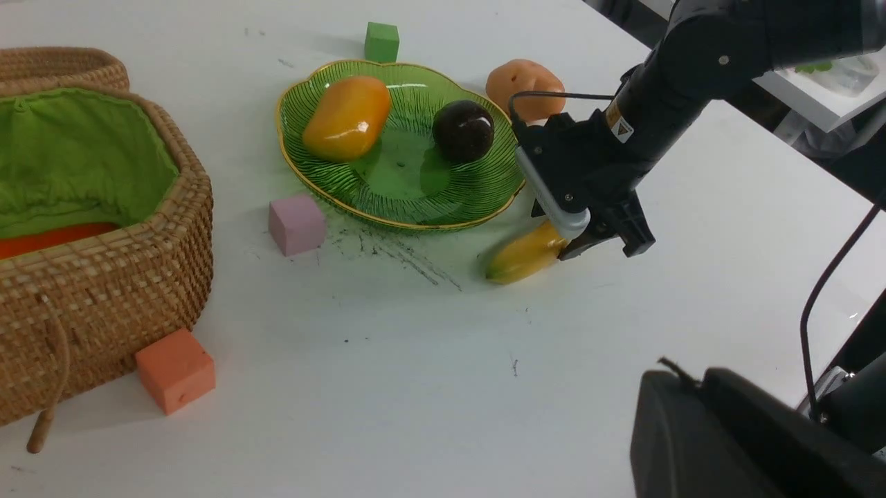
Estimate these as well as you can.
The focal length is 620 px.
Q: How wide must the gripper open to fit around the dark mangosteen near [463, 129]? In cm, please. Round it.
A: 6 centimetres.
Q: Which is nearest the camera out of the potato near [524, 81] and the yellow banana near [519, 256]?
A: The yellow banana.
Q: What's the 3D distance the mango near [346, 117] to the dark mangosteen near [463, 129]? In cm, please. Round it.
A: 11 centimetres.
